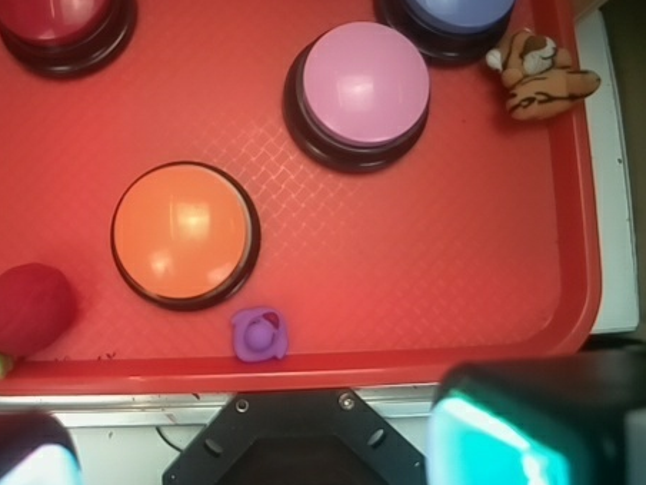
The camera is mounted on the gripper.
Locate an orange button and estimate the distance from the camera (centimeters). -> <183, 233>, 24.7 centimeters
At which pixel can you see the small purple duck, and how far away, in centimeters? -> <256, 335>, 26.1 centimeters
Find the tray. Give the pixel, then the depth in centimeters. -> <455, 308>, 29.7 centimeters
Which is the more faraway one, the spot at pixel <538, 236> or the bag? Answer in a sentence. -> This photo doesn't show any bag.
